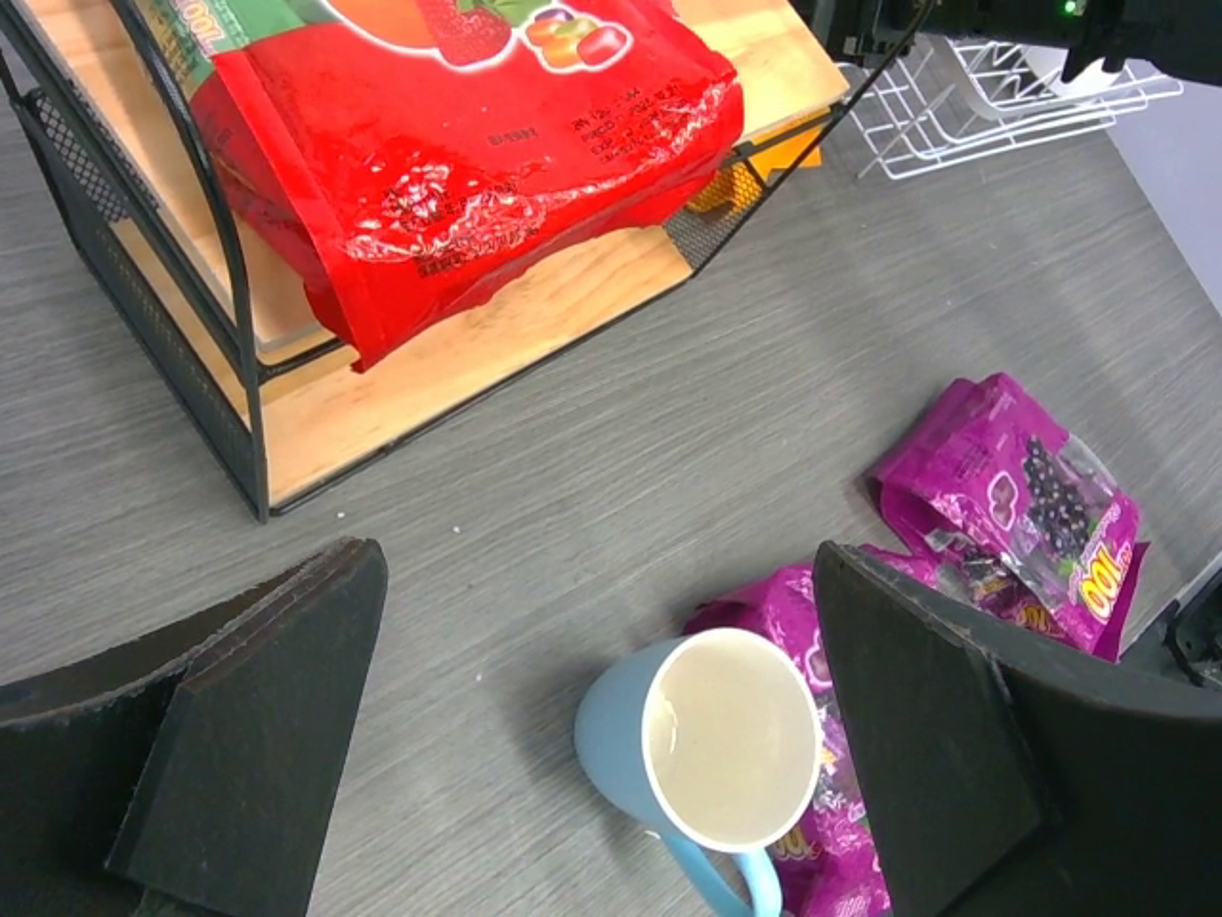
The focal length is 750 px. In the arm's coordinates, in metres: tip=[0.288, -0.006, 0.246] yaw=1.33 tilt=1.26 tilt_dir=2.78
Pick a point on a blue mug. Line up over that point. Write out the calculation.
Blue mug: at (697, 730)
Where the gripper would land: (419, 663)
Error right in the picture ≈ 0.129 m
Error up in the picture ≈ -0.029 m
Picture right, in the arm's axes = (cos(yaw), sin(yaw)) = (cos(1.33), sin(1.33)) = (0.238, 0.971)
Picture up, in the arm's axes = (-sin(yaw), cos(yaw)) = (-0.971, 0.238)
Move = error right × picture right + error up × picture up = 0.129 × (0.238, 0.971) + (-0.029) × (-0.971, 0.238) = (0.059, 0.118) m
Target = tip + move = (0.288, -0.006) + (0.059, 0.118) = (0.347, 0.112) m
Distance to move = √(0.059² + 0.118²) = 0.132 m
Already lined up (within 0.02 m)? 0.132 ≥ 0.02, so no
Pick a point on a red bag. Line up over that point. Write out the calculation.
Red bag: at (413, 148)
Where the gripper would land: (419, 663)
Error right in the picture ≈ -0.043 m
Error up in the picture ≈ 0.095 m
Picture right, in the arm's axes = (cos(yaw), sin(yaw)) = (cos(1.33), sin(1.33)) = (0.238, 0.971)
Picture up, in the arm's axes = (-sin(yaw), cos(yaw)) = (-0.971, 0.238)
Move = error right × picture right + error up × picture up = -0.043 × (0.238, 0.971) + 0.095 × (-0.971, 0.238) = (-0.102, -0.019) m
Target = tip + move = (0.288, -0.006) + (-0.102, -0.019) = (0.186, -0.025) m
Distance to move = √((-0.102)² + (-0.019)²) = 0.104 m
Already lined up (within 0.02 m)? 0.104 ≥ 0.02, so no
